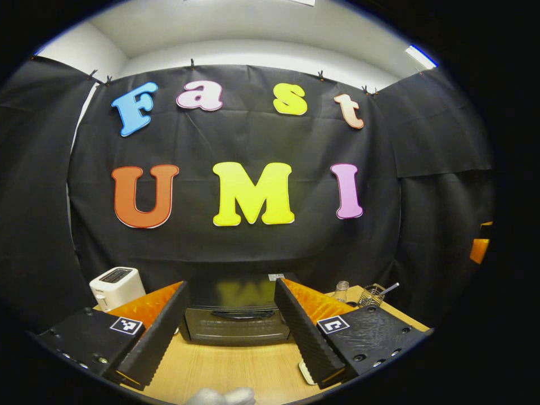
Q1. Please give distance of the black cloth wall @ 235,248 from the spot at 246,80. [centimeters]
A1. About 97.4 cm.

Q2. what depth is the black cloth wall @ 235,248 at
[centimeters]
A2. About 68.6 cm.

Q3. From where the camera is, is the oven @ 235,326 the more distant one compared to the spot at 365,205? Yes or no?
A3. No.

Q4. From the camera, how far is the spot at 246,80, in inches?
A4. About 30.2 in.

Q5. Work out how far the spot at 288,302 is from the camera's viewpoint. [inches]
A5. About 4.3 in.

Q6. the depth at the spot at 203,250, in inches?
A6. About 25.6 in.

